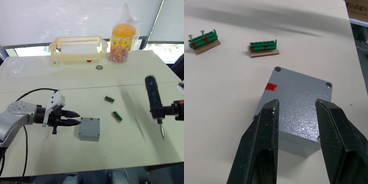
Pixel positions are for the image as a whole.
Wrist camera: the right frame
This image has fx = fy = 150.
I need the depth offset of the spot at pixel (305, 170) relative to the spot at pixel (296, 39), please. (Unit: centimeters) -12.8 centimetres
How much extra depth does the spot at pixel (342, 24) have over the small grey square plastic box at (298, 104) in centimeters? 19.4 centimetres
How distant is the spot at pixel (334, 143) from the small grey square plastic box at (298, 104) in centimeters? 7.9 centimetres
